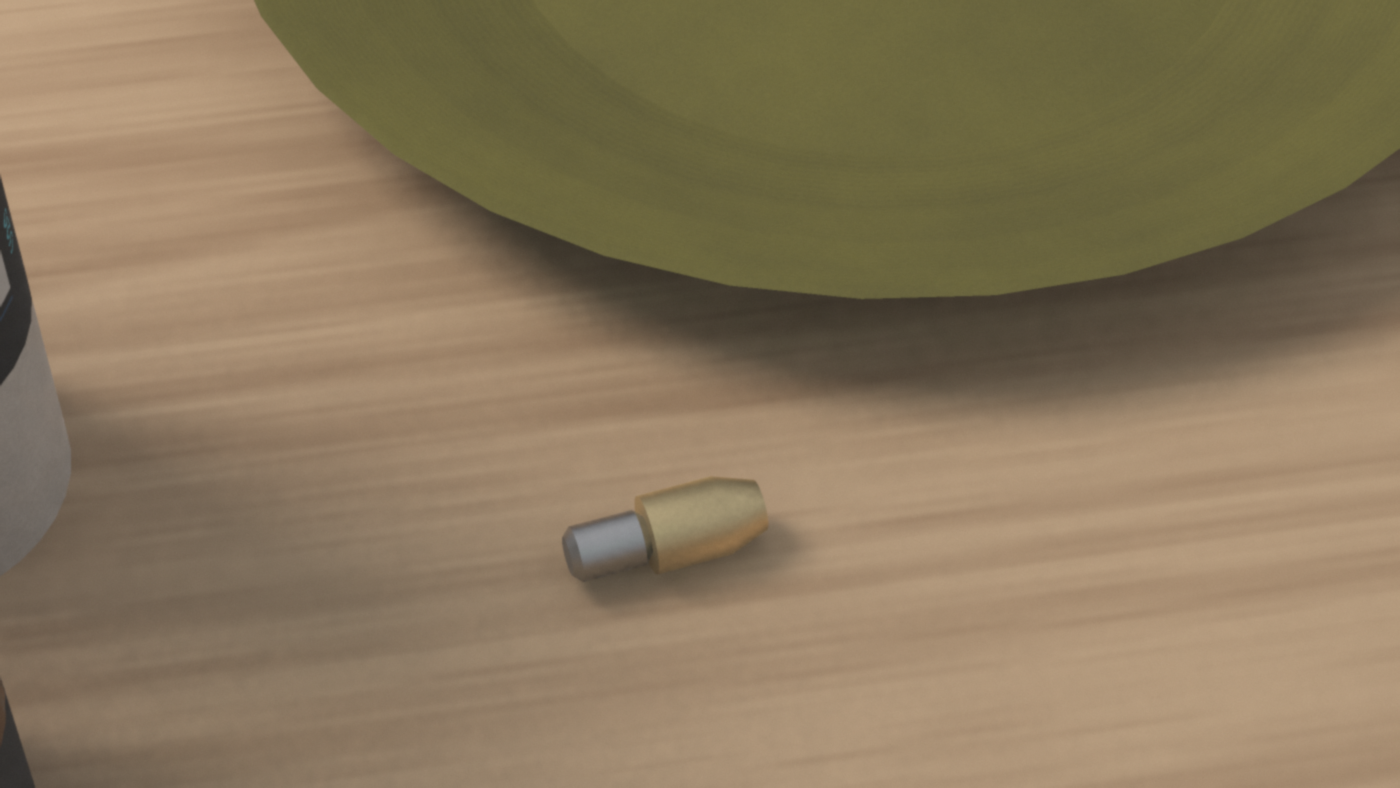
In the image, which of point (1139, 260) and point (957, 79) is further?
point (957, 79)

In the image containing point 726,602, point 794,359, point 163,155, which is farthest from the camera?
point 163,155

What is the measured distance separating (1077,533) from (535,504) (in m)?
0.094

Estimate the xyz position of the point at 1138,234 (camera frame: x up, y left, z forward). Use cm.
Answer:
(2.8, -7.8, 54.6)

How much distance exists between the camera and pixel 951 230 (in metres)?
0.557

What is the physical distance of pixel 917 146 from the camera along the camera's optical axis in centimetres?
58.6

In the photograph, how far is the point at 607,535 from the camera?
516 millimetres

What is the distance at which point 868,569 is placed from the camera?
52.6 centimetres

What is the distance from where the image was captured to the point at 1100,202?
56.1 cm

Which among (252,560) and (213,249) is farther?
(213,249)

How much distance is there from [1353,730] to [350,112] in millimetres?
210

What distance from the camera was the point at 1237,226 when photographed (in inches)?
21.37

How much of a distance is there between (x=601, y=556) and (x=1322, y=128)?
16.0 cm

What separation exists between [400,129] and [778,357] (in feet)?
0.265

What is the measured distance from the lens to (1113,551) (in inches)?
20.77

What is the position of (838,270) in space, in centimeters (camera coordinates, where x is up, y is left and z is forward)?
(2.2, -2.4, 54.0)

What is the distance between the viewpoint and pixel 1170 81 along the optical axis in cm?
59.5
